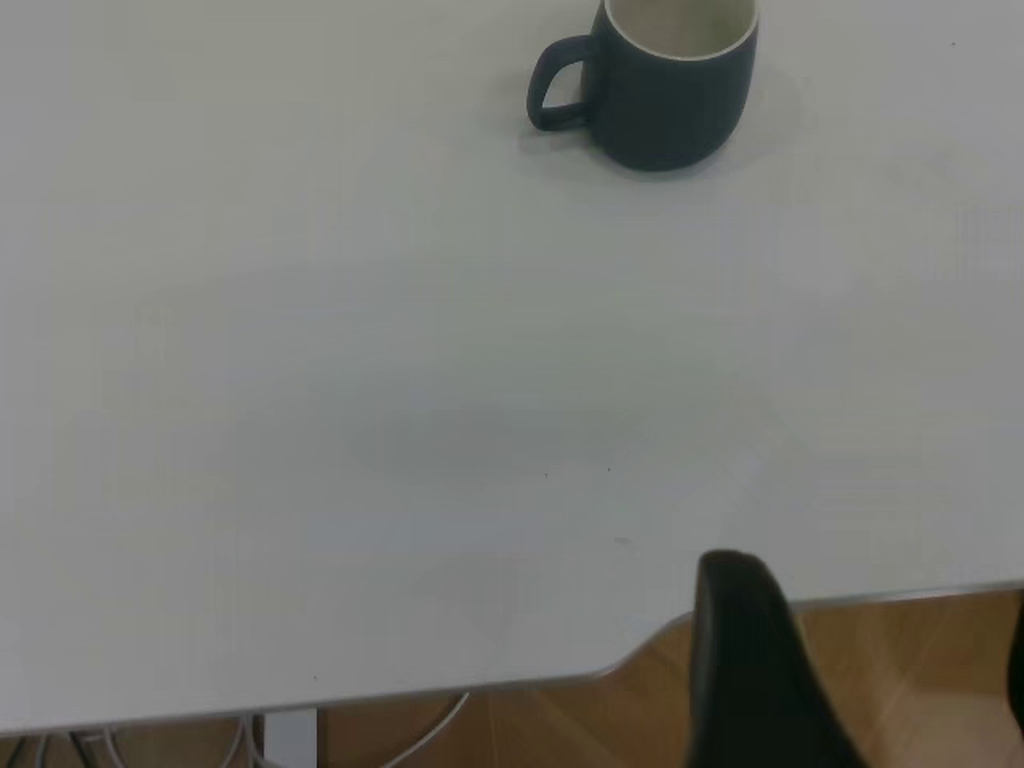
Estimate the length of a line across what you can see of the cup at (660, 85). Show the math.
Real span ≈ 11.9 cm
Edges: (528, 85), (749, 85)
Span in the image = 749 − 528 = 221 px
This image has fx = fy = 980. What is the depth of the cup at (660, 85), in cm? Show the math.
Distance from the camera = focal length × real span ÷ span in the image = 980 × 11.9 ÷ 221 = 52.8 cm
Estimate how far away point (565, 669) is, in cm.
45.8
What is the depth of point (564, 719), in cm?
154.3
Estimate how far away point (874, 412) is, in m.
0.517
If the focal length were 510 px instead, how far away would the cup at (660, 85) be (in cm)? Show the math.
Distance from the camera = focal length × real span ÷ span in the image = 510 × 11.9 ÷ 221 = 27.5 cm
